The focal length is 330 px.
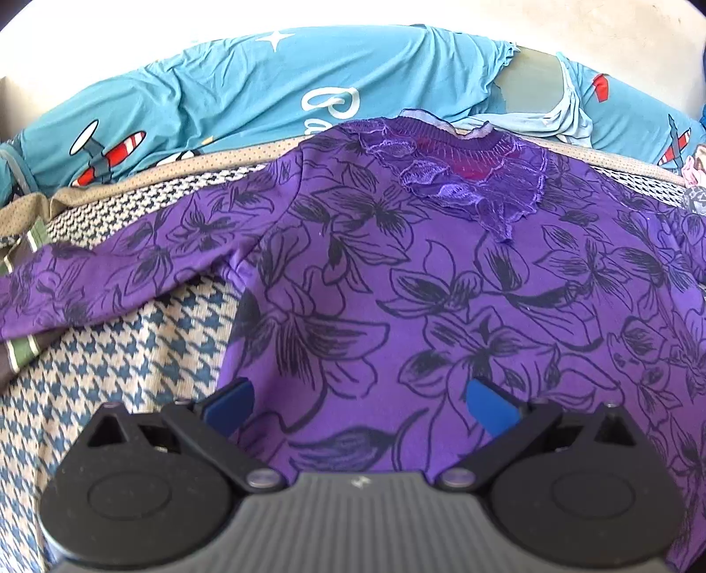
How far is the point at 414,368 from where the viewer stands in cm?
19.2

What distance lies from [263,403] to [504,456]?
5.13 inches

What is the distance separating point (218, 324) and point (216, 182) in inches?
8.54

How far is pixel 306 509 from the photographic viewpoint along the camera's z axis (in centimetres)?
5.0

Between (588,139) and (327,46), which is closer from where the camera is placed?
(327,46)

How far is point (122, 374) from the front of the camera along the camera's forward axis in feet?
0.625

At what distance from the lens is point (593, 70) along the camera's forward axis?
36.4 centimetres

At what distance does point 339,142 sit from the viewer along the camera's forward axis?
1.071ft

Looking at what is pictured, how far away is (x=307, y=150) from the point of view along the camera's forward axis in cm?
30.7

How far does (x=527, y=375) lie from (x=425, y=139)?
290mm

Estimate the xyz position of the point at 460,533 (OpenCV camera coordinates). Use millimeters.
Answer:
(17, 39, 44)

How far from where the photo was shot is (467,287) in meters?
0.235

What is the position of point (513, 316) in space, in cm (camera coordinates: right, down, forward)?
(10.7, 0.9, 21.3)

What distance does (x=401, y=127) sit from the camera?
1.157ft

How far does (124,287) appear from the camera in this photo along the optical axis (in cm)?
21.6

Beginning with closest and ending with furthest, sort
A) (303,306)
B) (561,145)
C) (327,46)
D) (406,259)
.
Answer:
(303,306), (406,259), (327,46), (561,145)

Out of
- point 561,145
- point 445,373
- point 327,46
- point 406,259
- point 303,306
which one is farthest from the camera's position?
point 561,145

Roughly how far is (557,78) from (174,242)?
0.590 m

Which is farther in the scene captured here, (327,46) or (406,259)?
(327,46)

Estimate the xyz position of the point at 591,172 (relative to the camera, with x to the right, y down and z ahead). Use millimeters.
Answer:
(313, -178, 339)

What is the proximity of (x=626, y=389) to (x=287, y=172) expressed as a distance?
0.347 meters

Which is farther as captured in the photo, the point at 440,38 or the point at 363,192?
the point at 440,38

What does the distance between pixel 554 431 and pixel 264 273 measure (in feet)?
0.621
